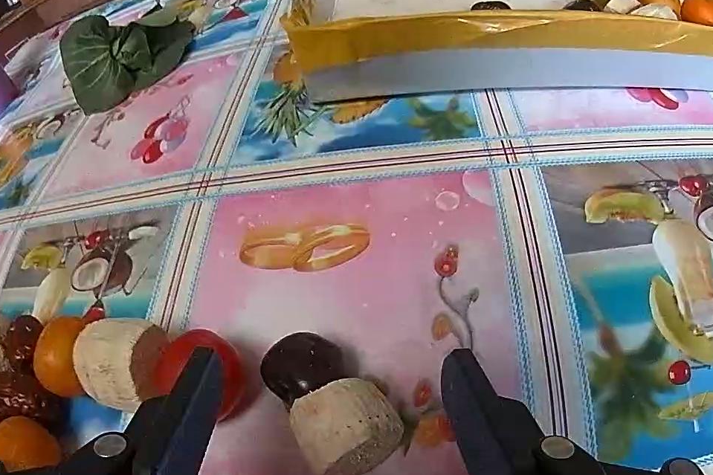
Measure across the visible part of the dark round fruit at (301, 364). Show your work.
True size ≈ 2.6 cm
Edges: (266, 384), (338, 345)
Size in pixels = √((338 - 266)² + (384 - 345)²) = 82 px
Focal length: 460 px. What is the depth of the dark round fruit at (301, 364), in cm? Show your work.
Depth = focal length × true size / size in pixels = 460 × 2.6 / 82 = 14.6 cm
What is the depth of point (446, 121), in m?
0.211
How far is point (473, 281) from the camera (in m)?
0.156
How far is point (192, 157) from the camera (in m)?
0.240
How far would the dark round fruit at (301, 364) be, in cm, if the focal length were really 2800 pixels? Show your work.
Depth = focal length × true size / size in pixels = 2800 × 2.6 / 82 = 88.8 cm
